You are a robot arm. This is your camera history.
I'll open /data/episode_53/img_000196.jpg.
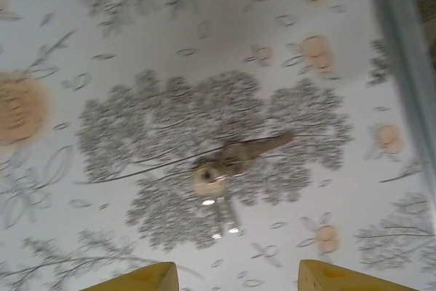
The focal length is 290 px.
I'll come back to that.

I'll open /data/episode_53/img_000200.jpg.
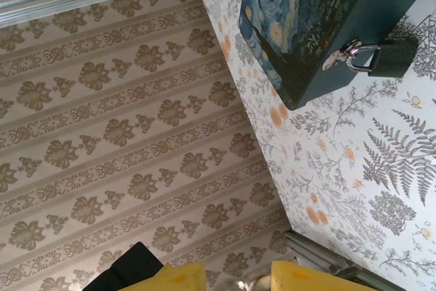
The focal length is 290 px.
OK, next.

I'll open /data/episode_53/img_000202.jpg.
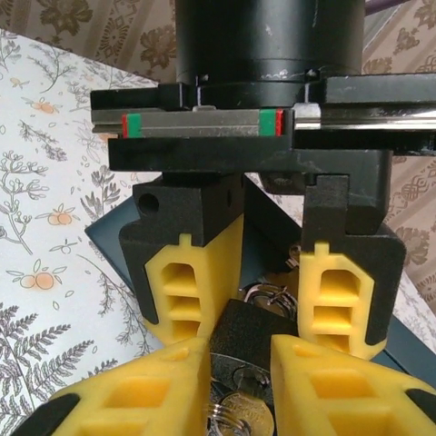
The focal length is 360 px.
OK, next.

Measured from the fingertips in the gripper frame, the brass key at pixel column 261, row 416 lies 1 centimetre right, 2 centimetres down and 0 centimetres back.
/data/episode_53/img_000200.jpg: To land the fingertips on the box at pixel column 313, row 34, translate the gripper 6 centimetres right, 7 centimetres up and 17 centimetres forward.
